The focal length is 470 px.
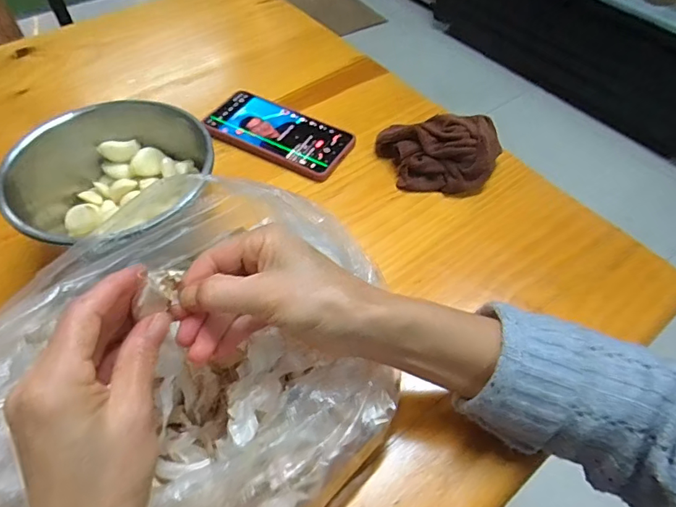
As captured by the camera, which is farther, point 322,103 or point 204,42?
point 204,42

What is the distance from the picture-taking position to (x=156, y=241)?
1.115ft

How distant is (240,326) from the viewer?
0.294 metres

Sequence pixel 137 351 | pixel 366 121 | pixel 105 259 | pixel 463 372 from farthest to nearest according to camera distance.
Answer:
pixel 366 121 → pixel 105 259 → pixel 463 372 → pixel 137 351

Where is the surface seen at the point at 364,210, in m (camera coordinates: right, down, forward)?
(0.027, -0.043, 0.465)

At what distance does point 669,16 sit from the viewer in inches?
62.05

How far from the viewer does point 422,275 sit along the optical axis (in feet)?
1.407

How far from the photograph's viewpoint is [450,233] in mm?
455

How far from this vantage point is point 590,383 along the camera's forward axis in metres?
0.281

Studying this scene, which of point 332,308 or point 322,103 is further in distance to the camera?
point 322,103

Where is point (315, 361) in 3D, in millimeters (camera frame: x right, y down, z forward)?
(-15, 72, 319)

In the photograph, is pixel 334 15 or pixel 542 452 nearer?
pixel 542 452

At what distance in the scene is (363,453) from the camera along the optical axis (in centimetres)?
29.7

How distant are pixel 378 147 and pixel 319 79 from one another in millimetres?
145

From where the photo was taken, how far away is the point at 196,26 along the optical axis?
664mm

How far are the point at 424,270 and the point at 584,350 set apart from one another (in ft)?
0.548

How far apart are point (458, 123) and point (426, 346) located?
0.283 m

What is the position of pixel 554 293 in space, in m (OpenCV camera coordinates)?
(0.195, 0.035, 0.415)

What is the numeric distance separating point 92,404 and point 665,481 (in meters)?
0.304

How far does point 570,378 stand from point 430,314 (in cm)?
9.3

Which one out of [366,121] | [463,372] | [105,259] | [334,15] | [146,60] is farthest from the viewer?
[334,15]

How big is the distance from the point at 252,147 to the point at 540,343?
35.1 cm

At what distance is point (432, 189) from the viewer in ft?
1.589
